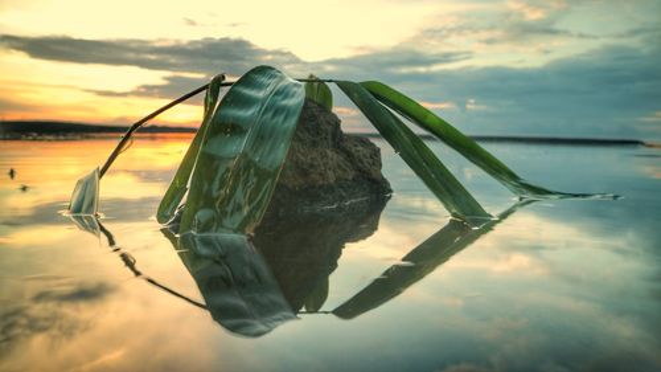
- At what distance from the camera does the aquatic plant at column 263, row 146 appear? Roughly is fine.
- around 71cm
- If I drew a straight line from the dark brown rock at column 327, row 167 to the submerged leaf at column 456, row 142, how long would it be? Roughly is fine.
- around 19cm
- the camera and the submerged leaf at column 456, row 142 more than 170cm apart? Yes or no?
- no
- I'm trying to tell which is farther from the camera, the surface at column 234, row 159 or the green plant stem at column 163, row 110.
- the green plant stem at column 163, row 110
- the depth at the dark brown rock at column 327, row 167? Roughly is fine.
- around 101cm
- does the surface at column 313, row 115 sit closer to the lens than the surface at column 290, row 101 does
Yes or no?
- no
